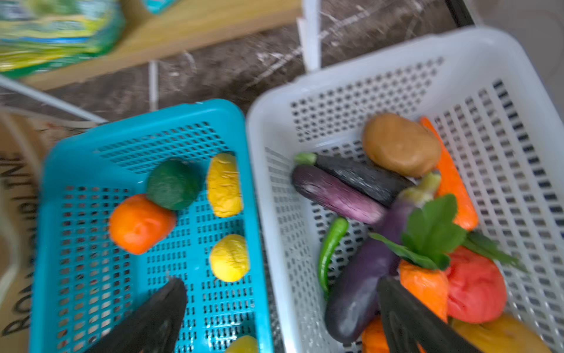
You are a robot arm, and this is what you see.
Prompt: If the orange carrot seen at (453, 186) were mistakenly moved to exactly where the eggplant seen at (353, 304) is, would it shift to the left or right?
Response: left

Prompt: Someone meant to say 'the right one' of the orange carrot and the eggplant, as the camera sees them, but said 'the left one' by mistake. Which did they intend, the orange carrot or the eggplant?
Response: the orange carrot

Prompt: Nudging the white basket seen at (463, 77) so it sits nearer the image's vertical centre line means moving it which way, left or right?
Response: left

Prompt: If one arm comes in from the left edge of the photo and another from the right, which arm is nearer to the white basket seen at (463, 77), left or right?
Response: right

